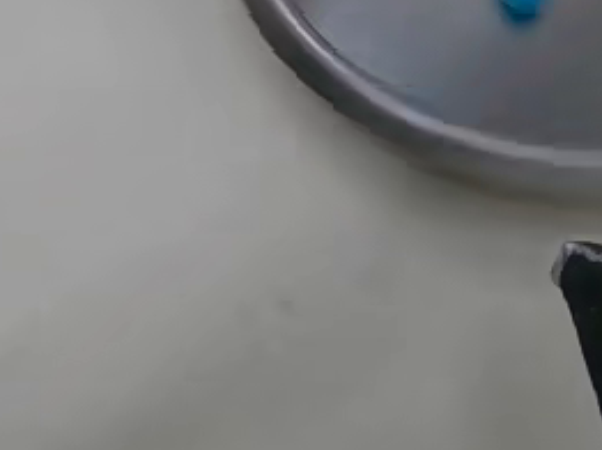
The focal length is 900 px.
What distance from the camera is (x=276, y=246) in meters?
0.158

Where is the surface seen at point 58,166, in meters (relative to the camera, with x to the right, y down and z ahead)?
(-0.047, -0.011, 0.169)

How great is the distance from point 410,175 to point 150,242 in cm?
4.8

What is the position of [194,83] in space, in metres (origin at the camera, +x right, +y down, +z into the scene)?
(-0.021, -0.027, 0.173)

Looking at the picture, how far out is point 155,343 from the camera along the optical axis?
0.153 meters

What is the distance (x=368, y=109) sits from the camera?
0.444 feet

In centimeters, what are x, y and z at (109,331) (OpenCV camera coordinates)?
(-3.4, 1.9, 15.4)

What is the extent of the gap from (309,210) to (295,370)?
0.095 feet

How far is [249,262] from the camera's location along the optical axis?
157mm

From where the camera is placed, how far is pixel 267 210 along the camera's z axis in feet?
0.528

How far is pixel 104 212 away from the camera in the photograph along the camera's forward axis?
6.45 inches

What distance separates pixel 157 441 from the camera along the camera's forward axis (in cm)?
14.6

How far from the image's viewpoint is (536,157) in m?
0.131

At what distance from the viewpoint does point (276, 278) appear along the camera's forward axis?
0.511 ft

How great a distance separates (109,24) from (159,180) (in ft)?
0.125

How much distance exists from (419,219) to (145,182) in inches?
1.97
